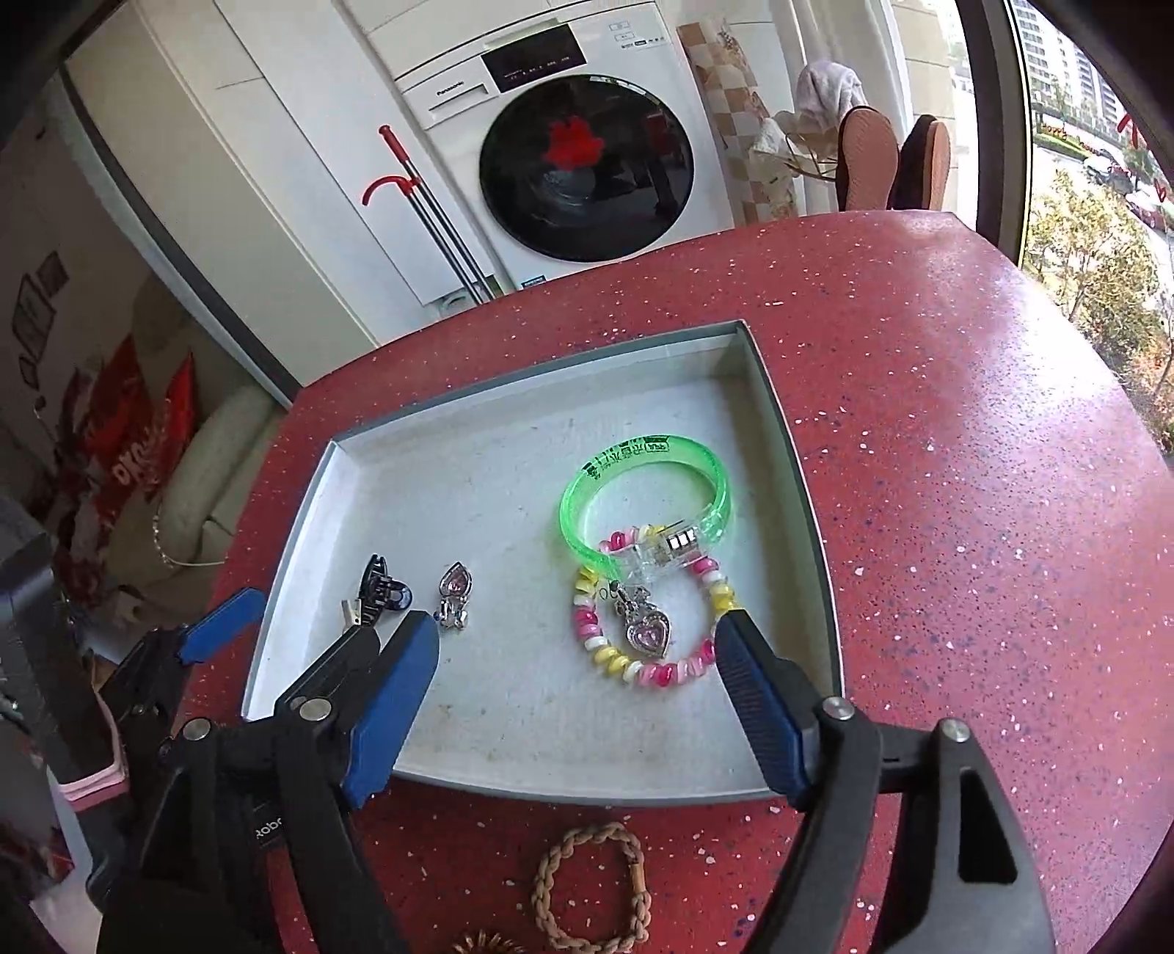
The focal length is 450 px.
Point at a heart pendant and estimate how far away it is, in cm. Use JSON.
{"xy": [646, 634], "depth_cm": 17.0}
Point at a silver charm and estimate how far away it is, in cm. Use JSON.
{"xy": [458, 581], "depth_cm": 21.3}
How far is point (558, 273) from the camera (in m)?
1.063
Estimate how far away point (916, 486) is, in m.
0.162
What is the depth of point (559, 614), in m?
0.193
